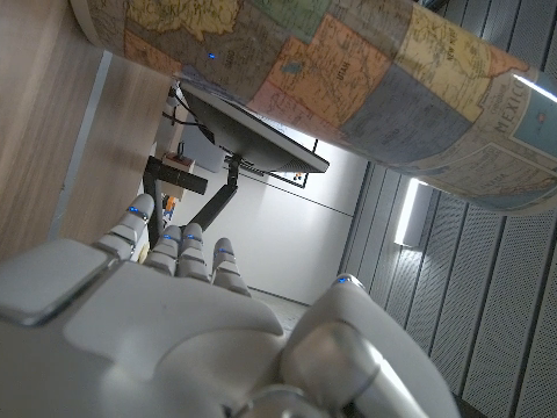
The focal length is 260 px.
Which has the lower depth value, the spot at column 432, row 309 or the spot at column 161, row 178?
The spot at column 161, row 178.
Please verify whether the lens is less than 12 centimeters from the map at column 348, row 80.
No.
I want to know how far the spot at column 398, row 161 is from the camera.
25.7 centimeters.
